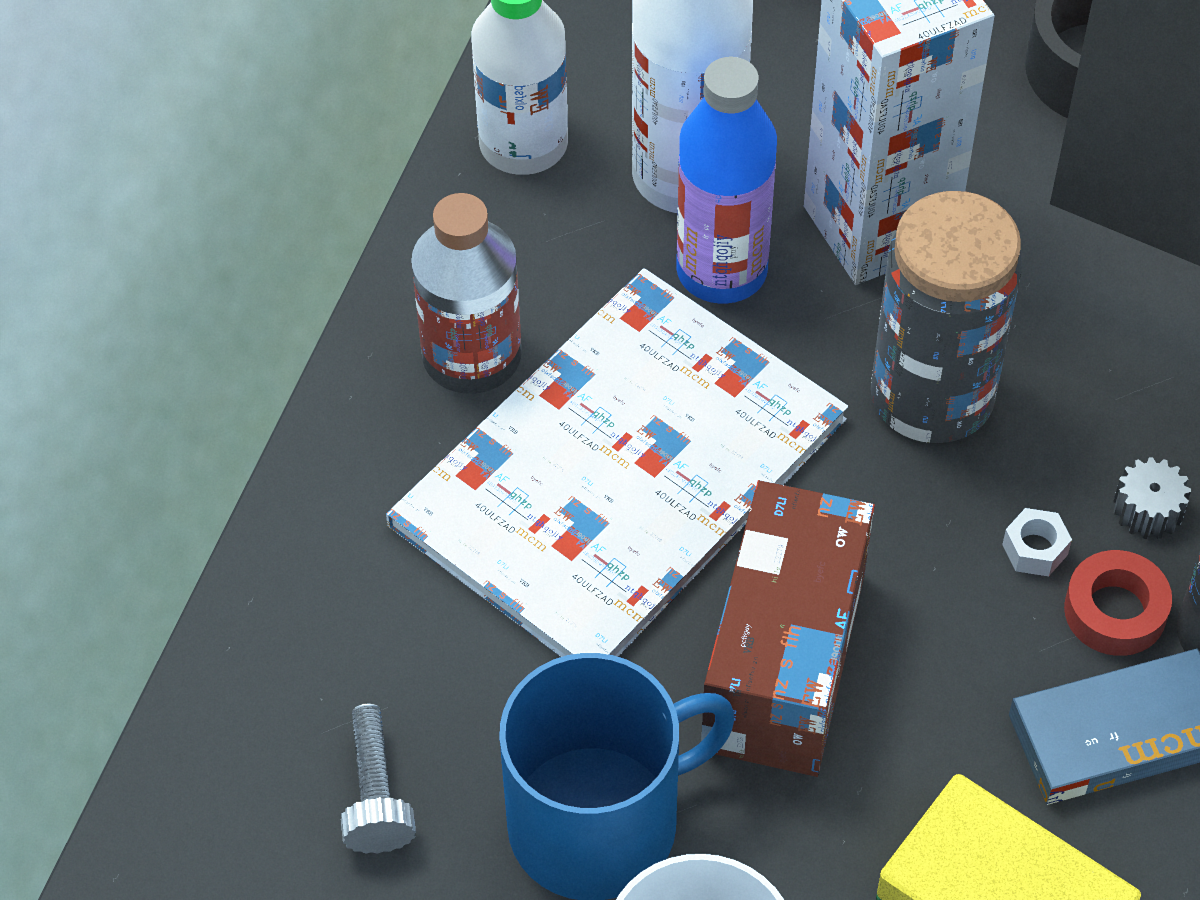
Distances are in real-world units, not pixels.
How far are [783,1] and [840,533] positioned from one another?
1.501 ft

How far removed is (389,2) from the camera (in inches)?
84.11

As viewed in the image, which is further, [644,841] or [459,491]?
[459,491]

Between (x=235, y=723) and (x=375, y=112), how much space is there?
0.819 m

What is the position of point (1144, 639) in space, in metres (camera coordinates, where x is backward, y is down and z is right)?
(-1.486, 0.104, 0.298)

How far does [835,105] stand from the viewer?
155.4 centimetres

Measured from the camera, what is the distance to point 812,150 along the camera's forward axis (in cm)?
161.7

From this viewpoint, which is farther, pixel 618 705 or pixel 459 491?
pixel 459 491

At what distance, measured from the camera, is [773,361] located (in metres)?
1.589

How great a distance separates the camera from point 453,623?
4.958 ft

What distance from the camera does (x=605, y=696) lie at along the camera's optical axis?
1.412 metres

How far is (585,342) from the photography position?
1597 millimetres

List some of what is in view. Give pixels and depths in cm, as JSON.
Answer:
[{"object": "bottle", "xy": [467, 298], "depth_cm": 151.8}, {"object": "gear", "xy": [1151, 498], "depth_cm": 152.4}]

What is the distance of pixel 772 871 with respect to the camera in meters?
1.428

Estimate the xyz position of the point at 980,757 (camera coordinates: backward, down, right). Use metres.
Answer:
(-1.463, 0.166, 0.205)

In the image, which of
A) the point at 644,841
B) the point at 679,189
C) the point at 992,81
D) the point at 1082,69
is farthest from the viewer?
the point at 992,81

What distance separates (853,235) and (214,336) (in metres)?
0.561

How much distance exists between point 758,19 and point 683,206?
0.230 metres
